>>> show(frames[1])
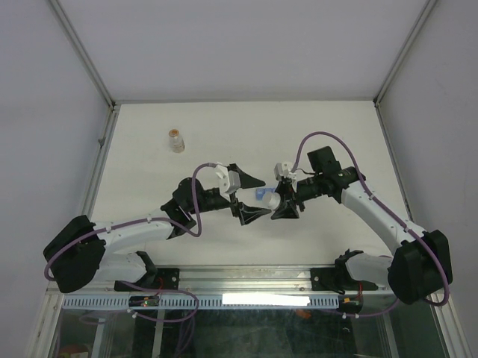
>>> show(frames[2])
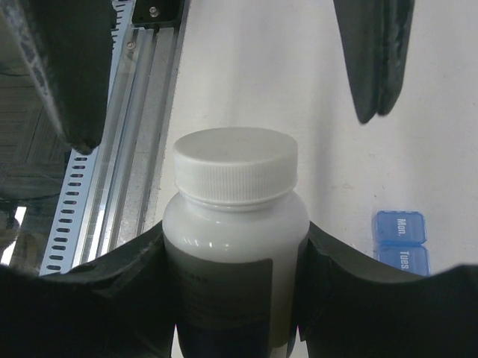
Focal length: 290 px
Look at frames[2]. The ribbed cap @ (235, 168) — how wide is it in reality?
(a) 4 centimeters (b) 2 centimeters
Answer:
a
